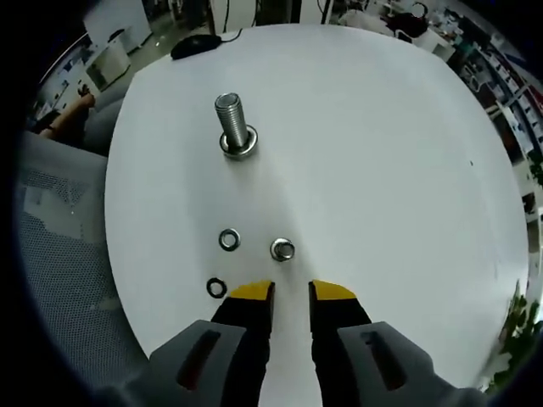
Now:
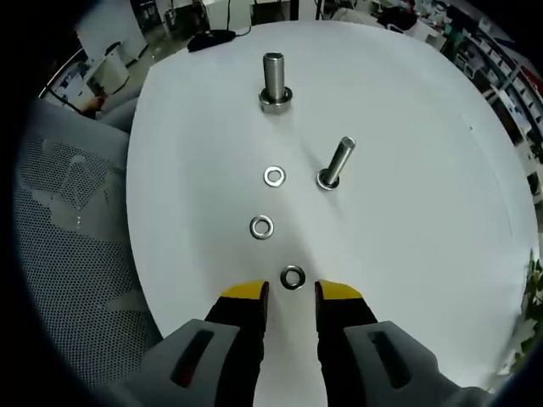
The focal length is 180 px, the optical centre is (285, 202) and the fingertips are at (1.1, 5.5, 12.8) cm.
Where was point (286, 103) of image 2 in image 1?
[249, 149]
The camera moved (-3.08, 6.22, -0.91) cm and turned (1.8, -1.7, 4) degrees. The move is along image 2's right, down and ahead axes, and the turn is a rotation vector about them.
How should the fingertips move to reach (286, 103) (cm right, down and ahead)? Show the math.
Same point in image 1: (249, 149)
Lens distortion: too large to triangulate
Depth by eye ≈ 16.3 cm
Right of the camera ≈ 0.1 cm
Down from the camera ≈ -10.2 cm
From the fingertips = (right, down, depth) - fingertips = (0.1, -10.2, 16.3) - (1.1, 5.5, 12.8) = (-1.0, -15.7, 3.5) cm
Would closing now pinch that exact spot? no
